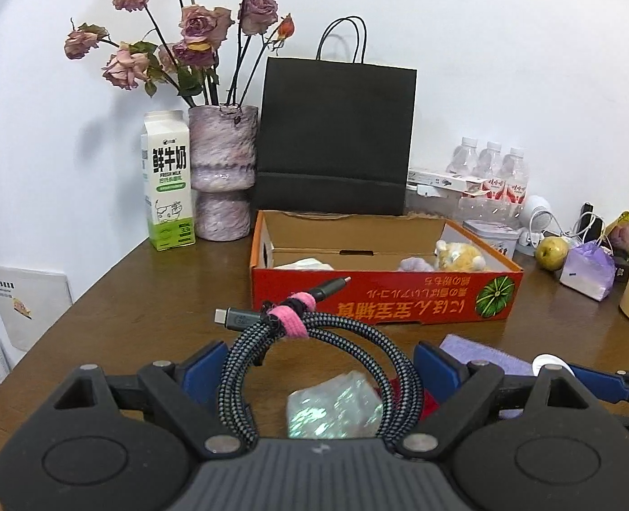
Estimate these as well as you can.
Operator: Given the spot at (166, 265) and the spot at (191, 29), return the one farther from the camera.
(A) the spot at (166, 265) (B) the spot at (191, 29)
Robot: A
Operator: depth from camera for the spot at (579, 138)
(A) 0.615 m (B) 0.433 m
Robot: A
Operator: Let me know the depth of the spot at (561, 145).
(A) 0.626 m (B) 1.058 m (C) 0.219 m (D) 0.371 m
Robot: A
